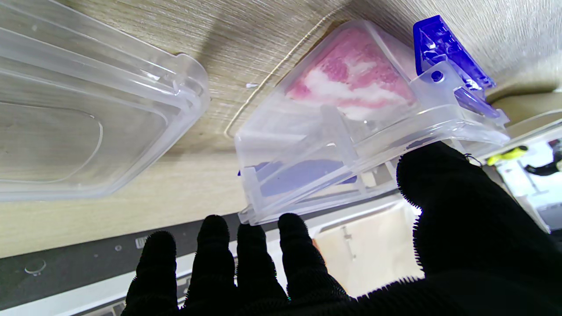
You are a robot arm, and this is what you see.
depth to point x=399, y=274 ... 0.767 m
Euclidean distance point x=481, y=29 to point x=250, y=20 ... 0.157 m
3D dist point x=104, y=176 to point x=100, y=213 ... 0.103 m
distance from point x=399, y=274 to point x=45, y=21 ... 0.940 m
